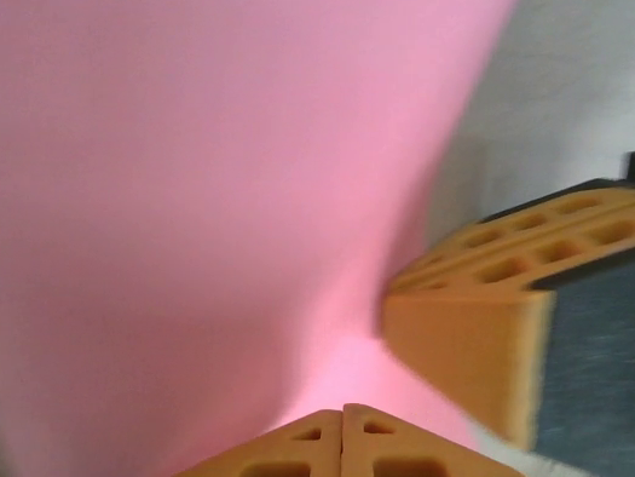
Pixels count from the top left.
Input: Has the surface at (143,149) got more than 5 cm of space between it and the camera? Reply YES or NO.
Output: YES
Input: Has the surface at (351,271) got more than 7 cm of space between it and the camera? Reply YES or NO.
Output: YES
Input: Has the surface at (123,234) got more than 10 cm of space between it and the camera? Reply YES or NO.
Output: NO
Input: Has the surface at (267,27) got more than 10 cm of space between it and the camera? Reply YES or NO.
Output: NO
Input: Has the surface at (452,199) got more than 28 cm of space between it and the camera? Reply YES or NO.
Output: NO
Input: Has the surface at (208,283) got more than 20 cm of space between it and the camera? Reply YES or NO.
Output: NO
